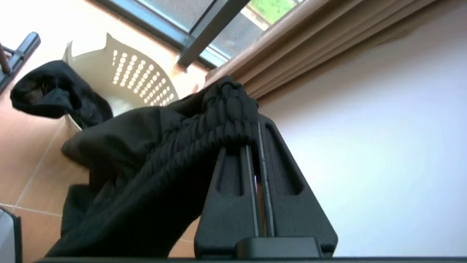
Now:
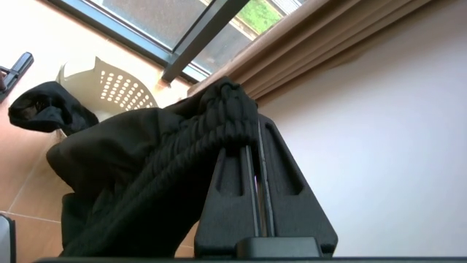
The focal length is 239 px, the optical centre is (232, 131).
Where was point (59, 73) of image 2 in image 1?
[66, 51]
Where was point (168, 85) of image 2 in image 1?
[185, 71]
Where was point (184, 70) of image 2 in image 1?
[201, 54]
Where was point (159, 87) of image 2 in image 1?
[175, 72]
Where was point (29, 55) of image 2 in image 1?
[35, 35]
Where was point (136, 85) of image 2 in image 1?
[151, 67]
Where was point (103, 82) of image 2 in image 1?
[116, 65]
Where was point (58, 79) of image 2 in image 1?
[65, 58]
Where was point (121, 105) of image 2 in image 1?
[135, 91]
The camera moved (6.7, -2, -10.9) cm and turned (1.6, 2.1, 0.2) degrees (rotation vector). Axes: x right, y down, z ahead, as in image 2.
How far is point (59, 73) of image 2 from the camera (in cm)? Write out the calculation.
Match in image 1: (66, 51)
Lens distortion: small
Without the rotation = (66, 51) rotated by (-1.6, -2.1, -0.2) degrees = (54, 57)
Disparity in y = 57 - 73 = -16 px
Pixels from centre = 57 - 131 = -74 px
Depth = (focal length * move down - pixels from centre * move ahead) / disparity = (239 * (-2) - (-74) * (-10.9)) / (-16) = (-478 - 806.6) / (-16) = -1284.6 / (-16) = 80.3 cm
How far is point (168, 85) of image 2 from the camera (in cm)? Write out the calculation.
Match in image 1: (185, 71)
Lens distortion: small
Without the rotation = (185, 71) rotated by (-1.6, -2.1, -0.2) degrees = (176, 78)
Disparity in x = 176 - 168 = 8 px, too small to triangulate
Depth ~ 137.6 cm
